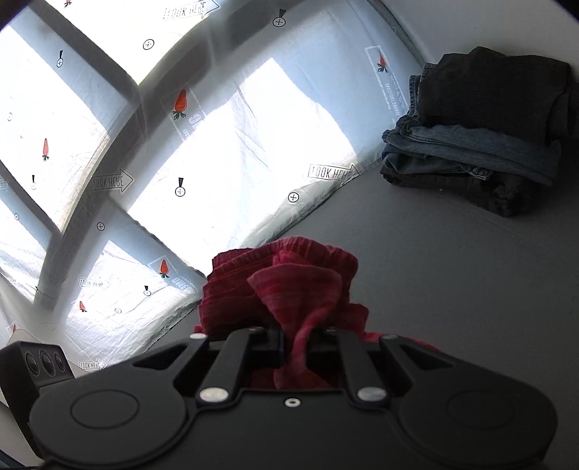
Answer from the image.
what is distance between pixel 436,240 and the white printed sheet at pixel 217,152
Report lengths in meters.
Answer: about 0.523 m
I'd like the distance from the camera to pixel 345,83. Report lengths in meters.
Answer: about 0.547 m
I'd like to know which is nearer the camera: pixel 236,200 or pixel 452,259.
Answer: pixel 452,259
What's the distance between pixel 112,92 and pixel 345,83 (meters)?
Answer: about 0.589 m
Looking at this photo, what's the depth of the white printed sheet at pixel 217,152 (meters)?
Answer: about 0.611 m
